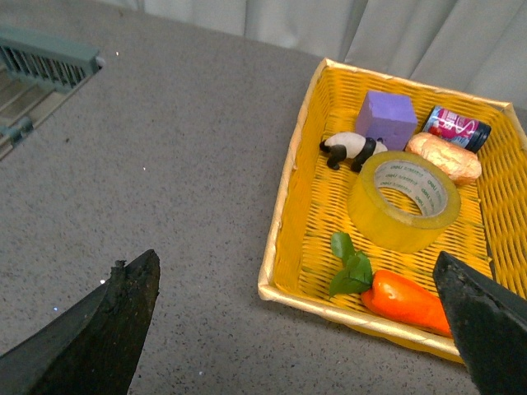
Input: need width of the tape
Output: Roughly 10.2cm.
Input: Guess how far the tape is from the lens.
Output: Roughly 33.6cm.
